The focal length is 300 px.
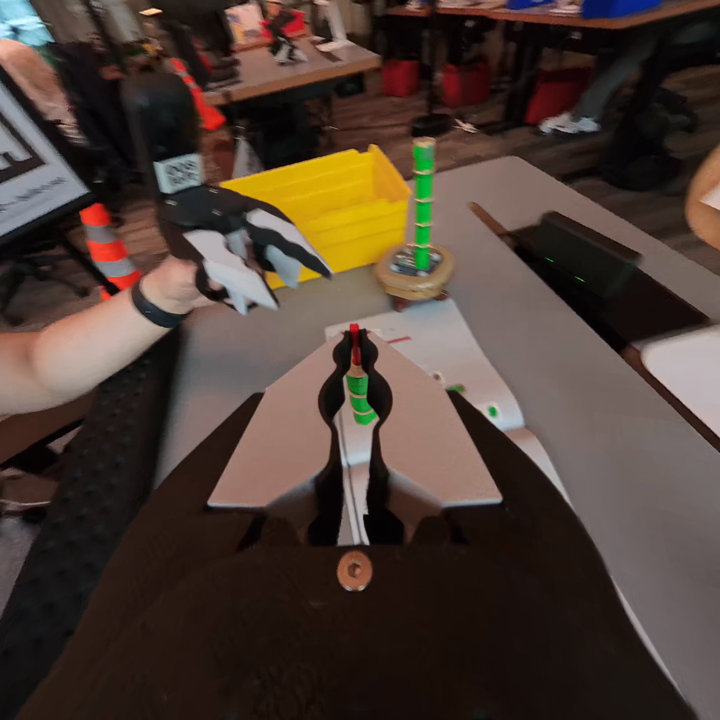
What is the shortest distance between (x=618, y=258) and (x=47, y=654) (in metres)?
0.610

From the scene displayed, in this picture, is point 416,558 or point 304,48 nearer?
point 416,558

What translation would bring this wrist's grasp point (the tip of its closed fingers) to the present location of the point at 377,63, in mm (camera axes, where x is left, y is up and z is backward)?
(-73, 1230, -1114)

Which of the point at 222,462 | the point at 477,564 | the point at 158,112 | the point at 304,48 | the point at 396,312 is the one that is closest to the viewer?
the point at 477,564

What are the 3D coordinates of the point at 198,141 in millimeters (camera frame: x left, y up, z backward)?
(133, 179, -249)

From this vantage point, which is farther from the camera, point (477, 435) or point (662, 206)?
point (662, 206)

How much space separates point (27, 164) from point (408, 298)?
783 mm

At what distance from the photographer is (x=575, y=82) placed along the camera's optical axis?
7.316 feet

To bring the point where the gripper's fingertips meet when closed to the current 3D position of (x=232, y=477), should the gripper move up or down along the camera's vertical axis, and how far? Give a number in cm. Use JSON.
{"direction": "down", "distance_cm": 4.0}

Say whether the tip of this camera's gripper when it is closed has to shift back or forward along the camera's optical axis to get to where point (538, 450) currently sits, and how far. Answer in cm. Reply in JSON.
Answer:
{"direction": "forward", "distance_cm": 10.7}

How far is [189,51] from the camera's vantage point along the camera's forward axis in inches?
55.57

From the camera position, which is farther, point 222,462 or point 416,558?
point 222,462

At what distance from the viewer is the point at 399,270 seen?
0.389 metres

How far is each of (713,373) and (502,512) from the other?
38.1 cm

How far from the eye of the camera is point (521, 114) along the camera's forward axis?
8.241 ft

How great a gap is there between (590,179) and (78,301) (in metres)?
3.285

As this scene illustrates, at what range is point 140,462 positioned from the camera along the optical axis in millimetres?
304

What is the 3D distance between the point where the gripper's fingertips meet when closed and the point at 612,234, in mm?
500

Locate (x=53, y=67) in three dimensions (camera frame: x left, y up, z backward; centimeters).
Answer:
(214.8, 205.3, -211.9)

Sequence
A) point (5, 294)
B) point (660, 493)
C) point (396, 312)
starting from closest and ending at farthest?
point (660, 493) < point (396, 312) < point (5, 294)

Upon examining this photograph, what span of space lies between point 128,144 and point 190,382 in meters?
3.278

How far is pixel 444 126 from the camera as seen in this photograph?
2.678m

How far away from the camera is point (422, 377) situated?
102 mm

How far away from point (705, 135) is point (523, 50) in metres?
1.385

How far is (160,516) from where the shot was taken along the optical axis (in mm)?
62

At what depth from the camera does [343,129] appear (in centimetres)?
328.0

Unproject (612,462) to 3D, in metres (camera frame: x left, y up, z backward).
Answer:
(-0.214, -0.087, -0.257)
